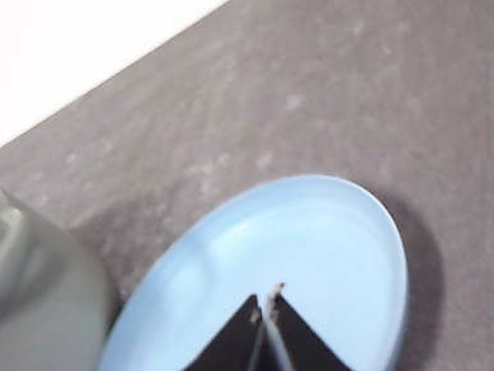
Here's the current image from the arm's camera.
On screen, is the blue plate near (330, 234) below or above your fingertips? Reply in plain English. The blue plate near (330, 234) appears above the fingertips in the image.
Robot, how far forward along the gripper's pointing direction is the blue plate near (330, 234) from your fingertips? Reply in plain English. About 18.8 centimeters, forward only.
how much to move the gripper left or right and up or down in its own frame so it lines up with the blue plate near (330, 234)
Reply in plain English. Go 3.9 centimeters right and 6.8 centimeters down.
